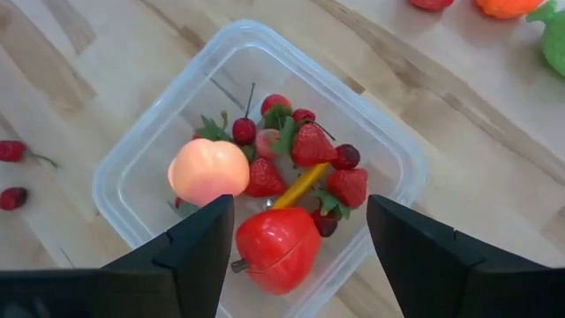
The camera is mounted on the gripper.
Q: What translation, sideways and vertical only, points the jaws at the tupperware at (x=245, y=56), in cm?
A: Left 4.4 cm and up 5.0 cm
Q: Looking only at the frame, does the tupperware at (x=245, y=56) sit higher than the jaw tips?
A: Yep
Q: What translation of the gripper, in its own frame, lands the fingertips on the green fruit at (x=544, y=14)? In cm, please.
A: Right 19.6 cm, up 8.2 cm and forward 15.4 cm
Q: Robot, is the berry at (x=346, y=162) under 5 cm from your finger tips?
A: Nope
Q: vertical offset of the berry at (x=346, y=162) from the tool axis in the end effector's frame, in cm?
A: Down 2.5 cm
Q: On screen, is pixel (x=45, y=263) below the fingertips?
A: Yep
